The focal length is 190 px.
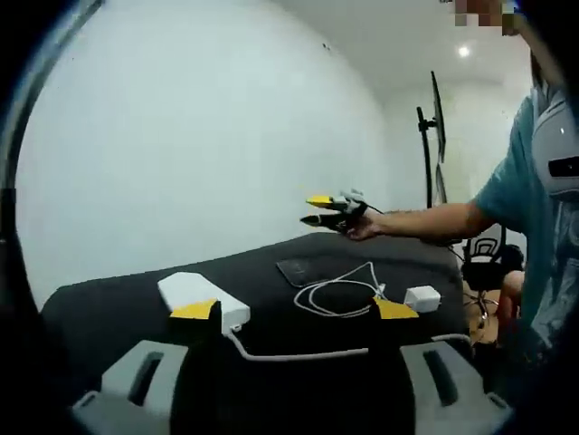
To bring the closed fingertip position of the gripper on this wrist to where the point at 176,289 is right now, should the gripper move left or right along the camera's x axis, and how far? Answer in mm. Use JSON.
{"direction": "left", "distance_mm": 217}

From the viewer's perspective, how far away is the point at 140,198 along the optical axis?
1.409 ft

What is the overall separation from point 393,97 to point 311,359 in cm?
284.6

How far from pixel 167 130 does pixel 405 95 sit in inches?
106.50

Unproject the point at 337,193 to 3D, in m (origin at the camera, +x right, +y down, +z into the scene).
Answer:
(0.290, -0.162, 1.194)

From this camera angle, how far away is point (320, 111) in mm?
1066

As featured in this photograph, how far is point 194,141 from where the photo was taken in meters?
0.546

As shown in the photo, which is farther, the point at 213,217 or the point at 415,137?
the point at 415,137

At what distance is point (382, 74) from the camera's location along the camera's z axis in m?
1.785

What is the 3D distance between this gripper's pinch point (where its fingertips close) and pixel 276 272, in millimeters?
380

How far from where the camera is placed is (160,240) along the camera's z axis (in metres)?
0.478

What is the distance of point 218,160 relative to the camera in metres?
0.620

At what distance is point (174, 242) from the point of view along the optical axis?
1.678ft

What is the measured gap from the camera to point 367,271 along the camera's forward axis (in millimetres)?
436

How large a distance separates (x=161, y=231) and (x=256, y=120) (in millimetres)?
573

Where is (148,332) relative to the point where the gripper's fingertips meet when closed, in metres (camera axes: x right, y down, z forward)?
(-0.220, 0.125, 0.069)

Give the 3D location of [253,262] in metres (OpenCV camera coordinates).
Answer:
(-0.124, 0.140, 0.597)

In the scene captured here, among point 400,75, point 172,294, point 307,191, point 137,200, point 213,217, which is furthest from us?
point 400,75

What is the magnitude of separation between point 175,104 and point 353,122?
1.360 meters

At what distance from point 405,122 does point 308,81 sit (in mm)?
1730

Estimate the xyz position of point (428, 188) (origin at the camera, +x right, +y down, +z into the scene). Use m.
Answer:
(0.769, -0.174, 0.875)

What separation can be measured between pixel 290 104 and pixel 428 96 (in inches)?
86.61

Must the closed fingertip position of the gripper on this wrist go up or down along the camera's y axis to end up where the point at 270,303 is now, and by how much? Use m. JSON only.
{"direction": "down", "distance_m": 0.103}

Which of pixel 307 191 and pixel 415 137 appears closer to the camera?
pixel 307 191

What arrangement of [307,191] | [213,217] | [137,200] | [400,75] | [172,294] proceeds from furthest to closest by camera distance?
[400,75] > [307,191] > [213,217] > [137,200] > [172,294]

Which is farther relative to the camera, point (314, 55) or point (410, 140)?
point (410, 140)

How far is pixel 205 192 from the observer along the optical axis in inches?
23.23
